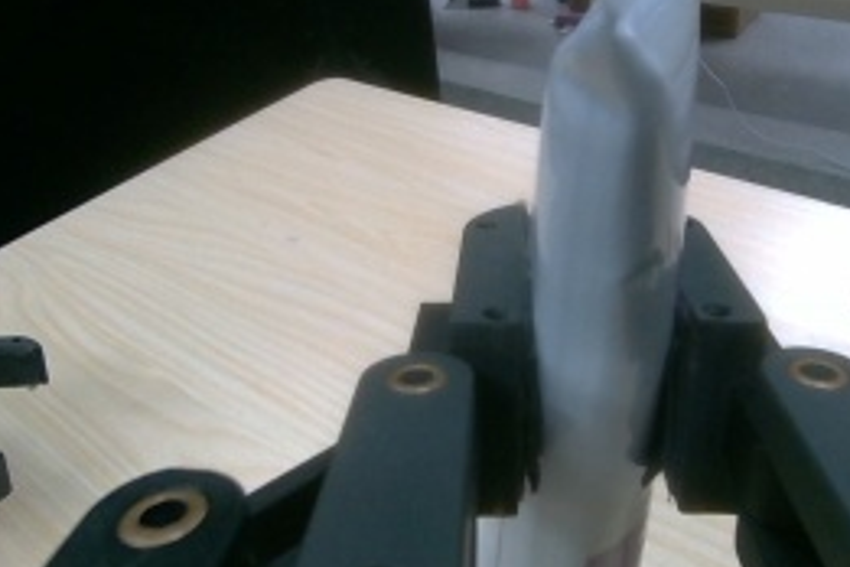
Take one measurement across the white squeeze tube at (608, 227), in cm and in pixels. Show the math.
True size ≈ 1.5 cm
Opposite edges: (536, 219), (682, 237)
Apparent size = √((682 − 536)² + (237 − 219)²) = 147 px
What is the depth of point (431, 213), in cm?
49.4
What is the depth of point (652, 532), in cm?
29.4
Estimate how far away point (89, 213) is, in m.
0.534
